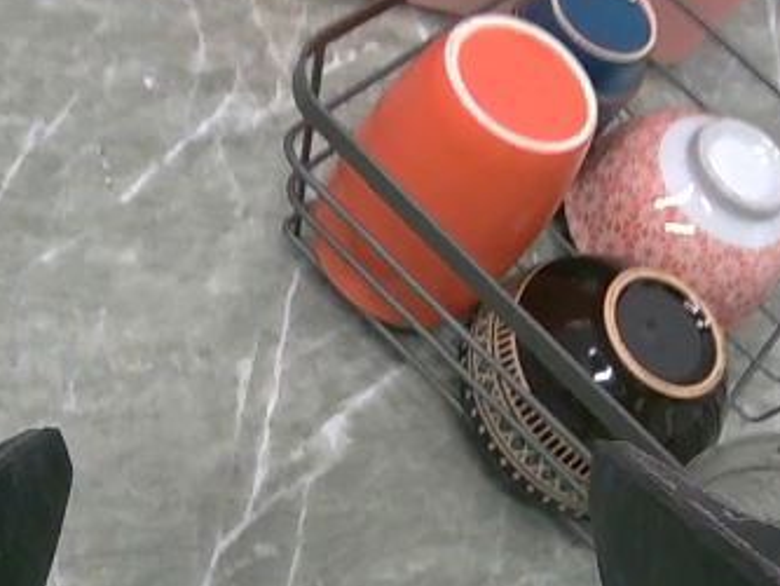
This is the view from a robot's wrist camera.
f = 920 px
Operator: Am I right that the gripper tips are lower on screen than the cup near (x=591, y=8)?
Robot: yes
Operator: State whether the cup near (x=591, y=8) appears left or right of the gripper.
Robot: right
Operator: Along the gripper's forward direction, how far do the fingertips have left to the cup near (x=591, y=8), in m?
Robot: approx. 0.265 m
